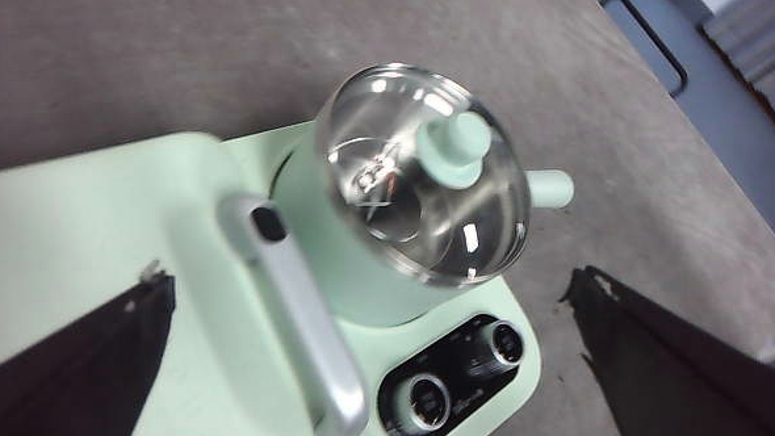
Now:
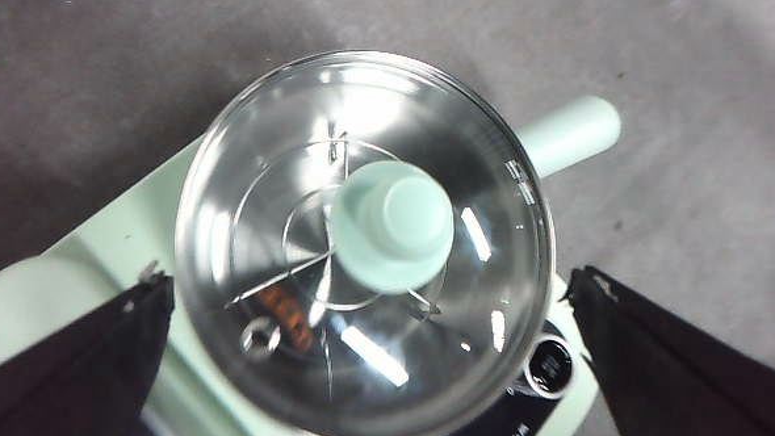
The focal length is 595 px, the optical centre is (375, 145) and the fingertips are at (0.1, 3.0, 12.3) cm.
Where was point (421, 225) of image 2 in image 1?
[473, 139]
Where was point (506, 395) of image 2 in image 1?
[470, 360]
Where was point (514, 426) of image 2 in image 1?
[474, 385]
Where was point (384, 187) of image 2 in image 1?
[454, 118]
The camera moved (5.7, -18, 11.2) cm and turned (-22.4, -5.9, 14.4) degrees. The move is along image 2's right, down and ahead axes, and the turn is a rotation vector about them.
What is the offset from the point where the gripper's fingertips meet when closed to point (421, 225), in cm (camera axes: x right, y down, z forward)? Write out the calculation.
Match in image 1: (473, 139)
Lens distortion: small
With the camera's turn undone = (473, 139) rotated by (22.4, 5.9, -14.4) degrees = (513, -145)
Disparity in y = -145 - 225 = -370 px
Pixels from centre = -145 - 145 = -290 px
Depth = (focal length × move down - pixels from centre × move ahead) / disparity = (595 × (-18) - (-290) × 11.2) / (-370) = (-10710 - (-3248)) / (-370) = -7462 / (-370) = 20.2 cm
Right of the camera = (x - centre x) × depth / focal length = (421 - 375) × 20.2 / 595 = 1.6 cm
Down from the camera = (y - centre y) × depth / focal length = (225 - 145) × 20.2 / 595 = 2.7 cm
Offset = (right, down, depth) - fingertips = (1.6, 2.7, 20.2) - (0.1, 3.0, 12.3) = (1.5, -0.3, 7.9) cm
Between the fingers? no
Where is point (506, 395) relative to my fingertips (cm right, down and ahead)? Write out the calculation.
Match in image 1: (470, 360)
Lens distortion: small
With the camera's turn undone = (470, 360) rotated by (22.4, 5.9, -14.4) degrees = (548, 86)
Disparity in y = 86 - 395 = -309 px
Pixels from centre = 86 - 145 = -59 px
Depth = (focal length × move down - pixels from centre × move ahead) / disparity = (595 × (-18) - (-59) × 11.2) / (-309) = (-10710 - (-660.8)) / (-309) = -10049.2 / (-309) = 32.5 cm
Right of the camera = (x - centre x) × depth / focal length = (506 - 375) × 32.5 / 595 = 7.2 cm
Down from the camera = (y - centre y) × depth / focal length = (395 - 145) × 32.5 / 595 = 13.7 cm
Offset = (right, down, depth) - fingertips = (7.2, 13.7, 32.5) - (0.1, 3.0, 12.3) = (7.1, 10.7, 20.2) cm
Between the fingers? no
